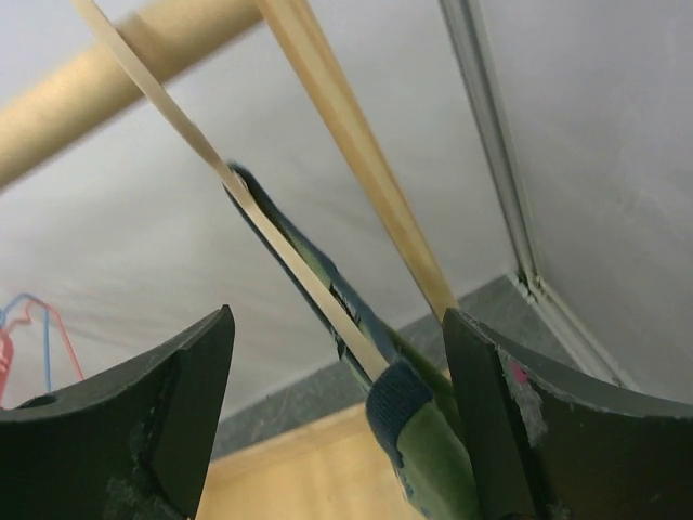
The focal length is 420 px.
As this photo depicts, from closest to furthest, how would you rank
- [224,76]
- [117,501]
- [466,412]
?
[117,501] < [466,412] < [224,76]

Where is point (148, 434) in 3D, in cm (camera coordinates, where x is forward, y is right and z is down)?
(8.4, -3.9, 3.5)

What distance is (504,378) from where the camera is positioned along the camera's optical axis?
0.314 ft

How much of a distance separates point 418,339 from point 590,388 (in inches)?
24.85

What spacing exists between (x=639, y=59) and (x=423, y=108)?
10.45 inches

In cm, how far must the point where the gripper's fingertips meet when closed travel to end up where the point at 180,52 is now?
12.7

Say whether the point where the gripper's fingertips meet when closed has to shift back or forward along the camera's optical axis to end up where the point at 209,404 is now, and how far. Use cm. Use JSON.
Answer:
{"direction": "back", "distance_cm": 2.9}

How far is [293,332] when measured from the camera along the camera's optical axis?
0.693 metres

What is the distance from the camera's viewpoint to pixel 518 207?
0.600m

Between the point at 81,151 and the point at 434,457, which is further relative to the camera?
the point at 81,151

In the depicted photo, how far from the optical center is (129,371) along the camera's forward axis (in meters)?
0.092

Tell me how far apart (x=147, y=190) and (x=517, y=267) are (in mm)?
564

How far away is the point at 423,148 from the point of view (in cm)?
53.6

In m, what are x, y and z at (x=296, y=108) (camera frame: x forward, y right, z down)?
(0.471, -0.054, -0.170)

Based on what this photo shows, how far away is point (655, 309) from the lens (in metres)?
0.390

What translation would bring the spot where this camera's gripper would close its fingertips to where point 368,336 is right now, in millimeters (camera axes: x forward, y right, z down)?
(12, 11, 8)

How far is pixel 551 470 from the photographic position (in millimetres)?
74

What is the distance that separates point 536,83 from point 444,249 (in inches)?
11.84

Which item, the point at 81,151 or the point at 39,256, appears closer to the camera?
the point at 81,151

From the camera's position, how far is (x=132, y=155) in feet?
1.529

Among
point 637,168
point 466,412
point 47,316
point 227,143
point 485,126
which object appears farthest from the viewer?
point 47,316

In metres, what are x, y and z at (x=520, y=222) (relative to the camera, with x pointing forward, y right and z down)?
(0.620, 0.258, -0.056)

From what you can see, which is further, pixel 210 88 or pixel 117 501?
pixel 210 88

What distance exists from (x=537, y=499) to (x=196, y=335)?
9.0 cm

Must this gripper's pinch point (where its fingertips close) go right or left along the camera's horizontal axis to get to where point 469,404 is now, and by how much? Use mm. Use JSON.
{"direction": "right", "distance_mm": 38}

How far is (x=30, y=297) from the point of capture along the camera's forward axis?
1.804ft

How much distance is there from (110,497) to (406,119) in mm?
496
